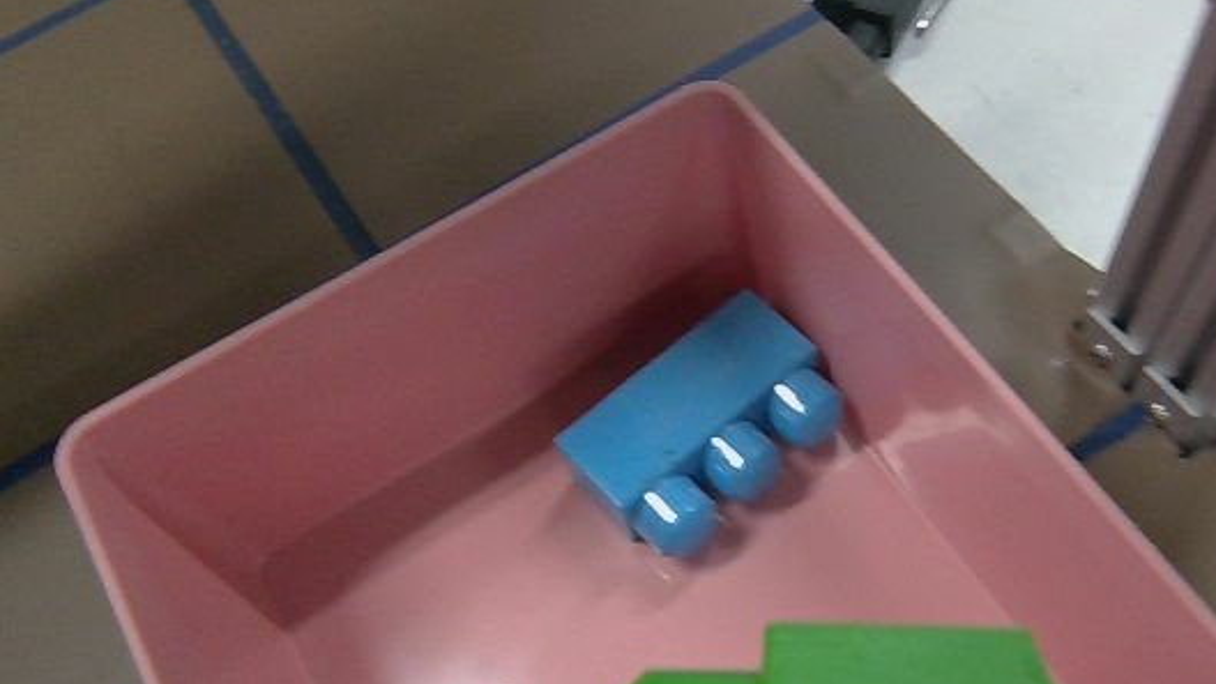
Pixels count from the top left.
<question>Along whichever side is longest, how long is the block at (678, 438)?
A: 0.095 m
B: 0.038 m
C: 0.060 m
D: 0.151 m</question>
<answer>A</answer>
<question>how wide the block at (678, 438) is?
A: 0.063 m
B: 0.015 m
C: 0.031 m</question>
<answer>A</answer>
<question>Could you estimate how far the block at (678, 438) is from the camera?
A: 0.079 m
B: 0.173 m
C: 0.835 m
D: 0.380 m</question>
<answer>D</answer>
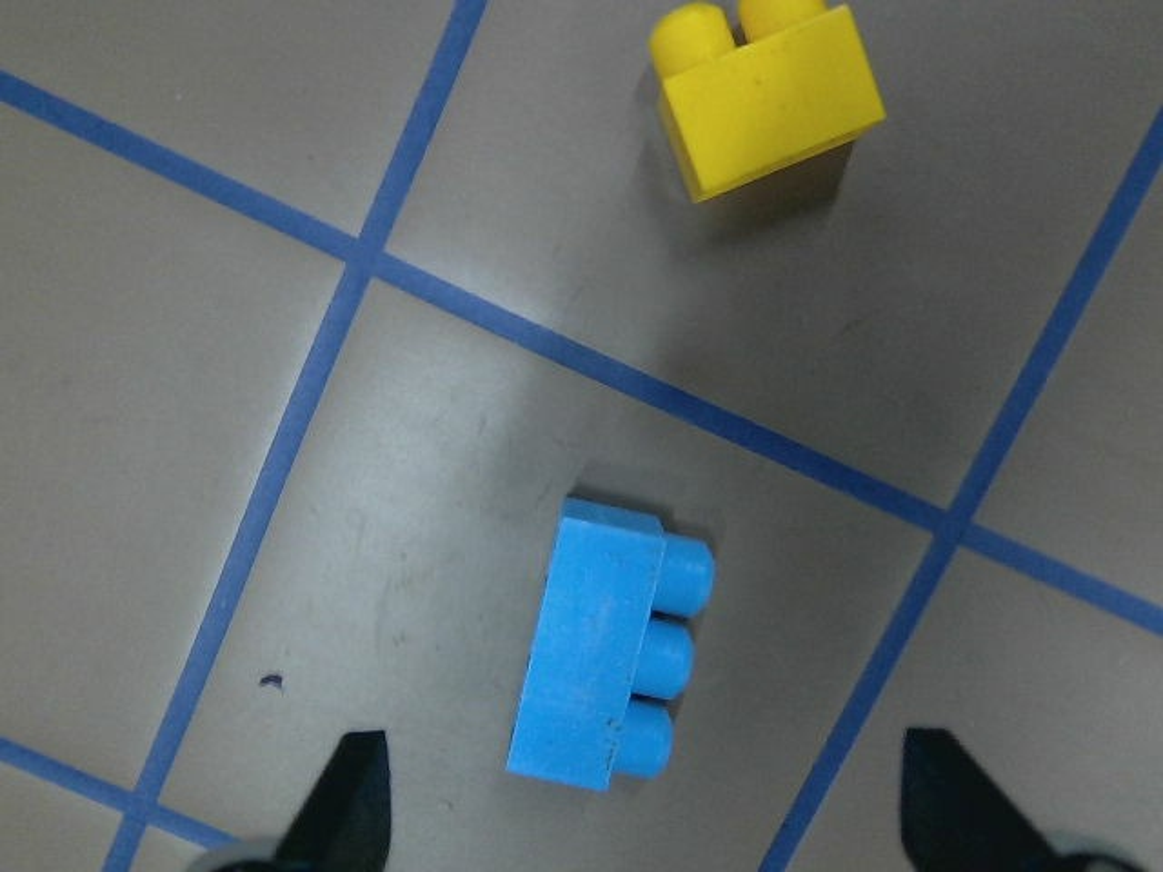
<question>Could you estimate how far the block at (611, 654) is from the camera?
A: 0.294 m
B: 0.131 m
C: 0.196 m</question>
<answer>A</answer>
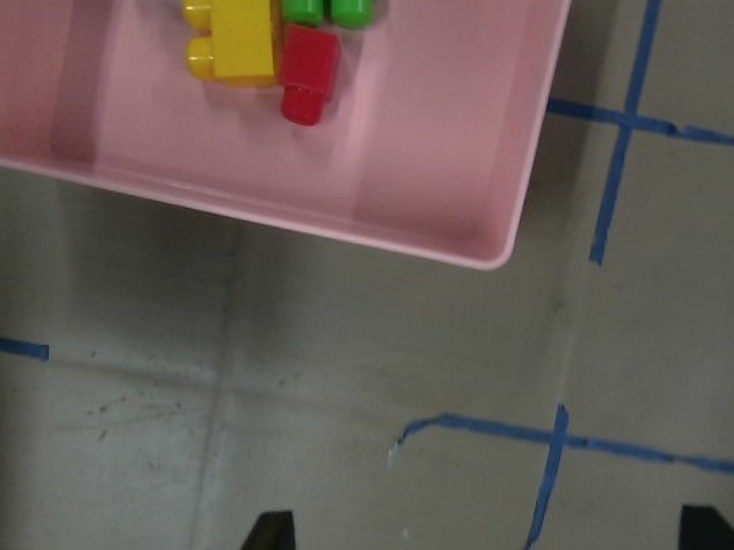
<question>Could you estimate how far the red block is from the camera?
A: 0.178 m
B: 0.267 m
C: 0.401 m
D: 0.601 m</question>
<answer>C</answer>
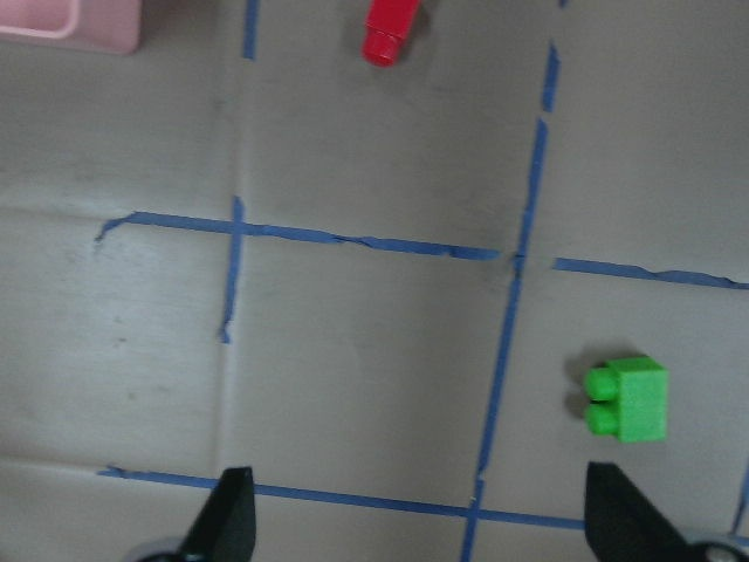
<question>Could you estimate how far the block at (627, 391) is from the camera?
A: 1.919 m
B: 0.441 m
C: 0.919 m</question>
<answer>B</answer>
